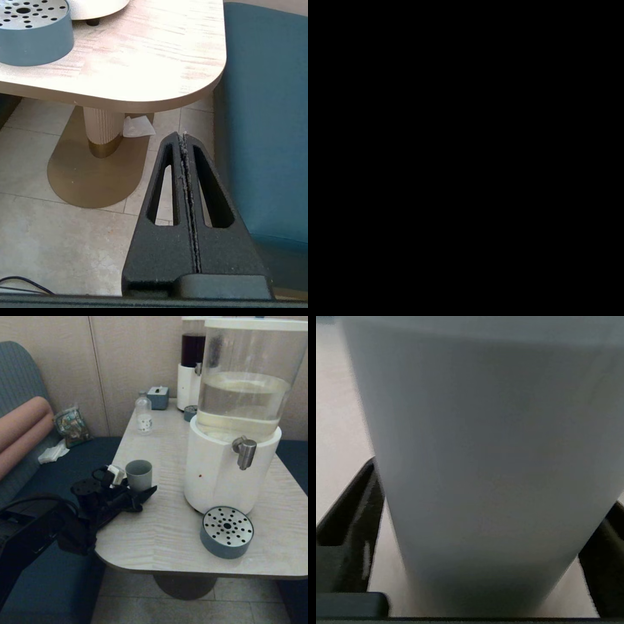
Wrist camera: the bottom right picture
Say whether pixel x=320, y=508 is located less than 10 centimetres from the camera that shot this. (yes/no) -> No
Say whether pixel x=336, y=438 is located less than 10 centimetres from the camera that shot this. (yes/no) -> No
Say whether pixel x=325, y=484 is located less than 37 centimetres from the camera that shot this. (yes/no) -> Yes
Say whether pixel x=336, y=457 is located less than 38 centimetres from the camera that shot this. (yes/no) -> Yes
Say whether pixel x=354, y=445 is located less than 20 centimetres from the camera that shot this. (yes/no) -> No
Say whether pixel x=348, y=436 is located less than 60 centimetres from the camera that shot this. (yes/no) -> Yes
